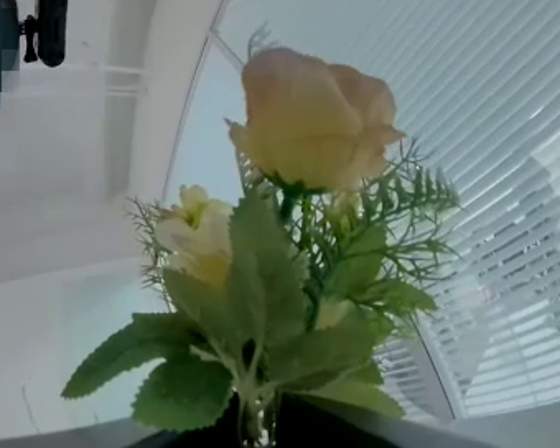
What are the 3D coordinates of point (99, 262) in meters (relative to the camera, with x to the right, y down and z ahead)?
(-1.712, 0.307, 2.036)

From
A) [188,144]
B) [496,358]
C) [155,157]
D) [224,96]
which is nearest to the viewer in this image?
[496,358]

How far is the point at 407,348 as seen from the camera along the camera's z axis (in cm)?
41.5

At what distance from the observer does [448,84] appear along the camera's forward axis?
1.192ft

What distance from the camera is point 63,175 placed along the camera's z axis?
192.5 cm

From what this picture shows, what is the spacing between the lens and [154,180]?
5.647ft

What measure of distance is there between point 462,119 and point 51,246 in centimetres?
297.0

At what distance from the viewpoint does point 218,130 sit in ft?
3.087

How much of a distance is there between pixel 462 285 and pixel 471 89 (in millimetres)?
326

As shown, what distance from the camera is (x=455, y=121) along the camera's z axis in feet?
1.193

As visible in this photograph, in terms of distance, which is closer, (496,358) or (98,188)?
(496,358)

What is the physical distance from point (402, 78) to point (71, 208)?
299.6cm

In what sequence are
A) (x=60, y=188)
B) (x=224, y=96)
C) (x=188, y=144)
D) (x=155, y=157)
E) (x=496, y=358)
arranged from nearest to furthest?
(x=496, y=358), (x=224, y=96), (x=188, y=144), (x=155, y=157), (x=60, y=188)

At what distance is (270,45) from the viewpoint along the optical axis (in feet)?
2.261

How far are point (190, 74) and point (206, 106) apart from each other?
0.277m

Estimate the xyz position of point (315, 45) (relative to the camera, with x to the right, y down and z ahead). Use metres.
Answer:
(0.086, -0.446, 0.571)

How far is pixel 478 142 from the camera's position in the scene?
1.112 feet

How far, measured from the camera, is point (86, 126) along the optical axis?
69.90 inches

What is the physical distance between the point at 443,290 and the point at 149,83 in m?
2.124

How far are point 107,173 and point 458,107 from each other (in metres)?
2.818

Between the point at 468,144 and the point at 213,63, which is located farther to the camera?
the point at 213,63

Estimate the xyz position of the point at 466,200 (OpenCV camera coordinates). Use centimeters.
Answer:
(30.5, -5.0, 36.0)

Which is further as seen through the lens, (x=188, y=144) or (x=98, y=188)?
(x=98, y=188)
